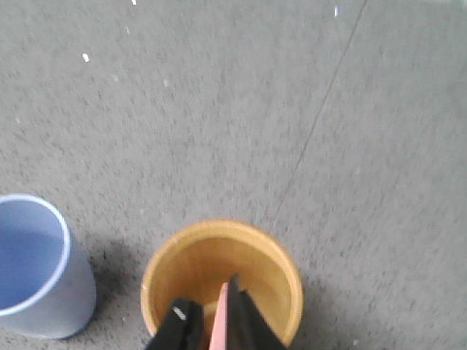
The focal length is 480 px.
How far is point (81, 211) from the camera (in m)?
0.423
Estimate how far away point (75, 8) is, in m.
0.559
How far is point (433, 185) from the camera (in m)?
0.411
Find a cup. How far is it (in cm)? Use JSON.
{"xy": [14, 269], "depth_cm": 35.1}
